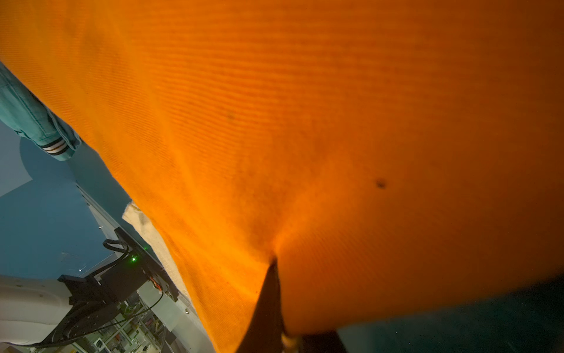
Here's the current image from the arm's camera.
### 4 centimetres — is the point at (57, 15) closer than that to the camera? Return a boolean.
false

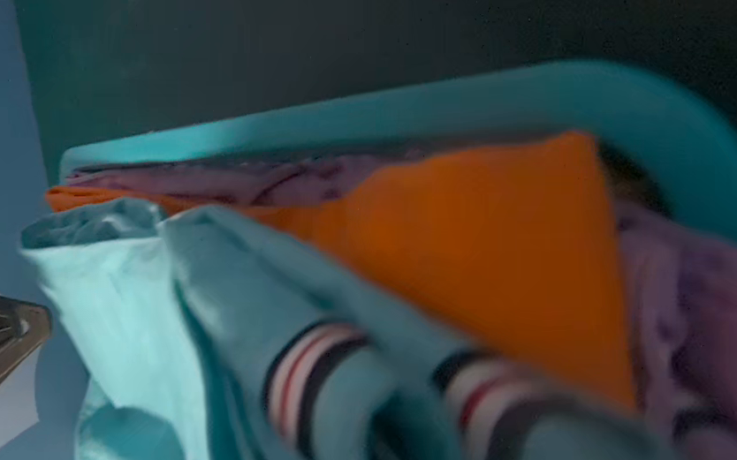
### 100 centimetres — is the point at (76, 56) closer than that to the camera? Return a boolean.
true

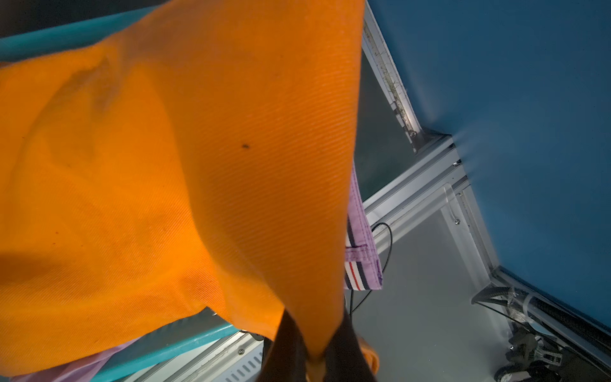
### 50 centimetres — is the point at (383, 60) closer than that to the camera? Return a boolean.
true

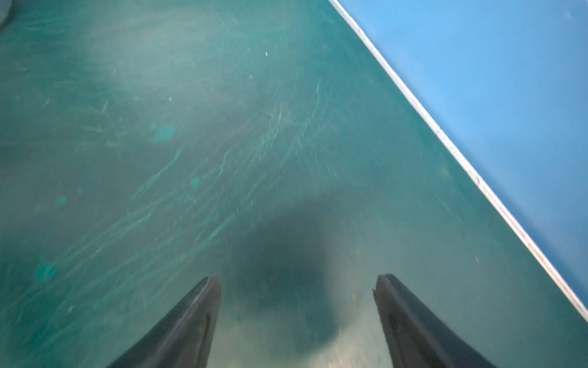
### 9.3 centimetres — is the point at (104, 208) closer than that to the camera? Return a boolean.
false

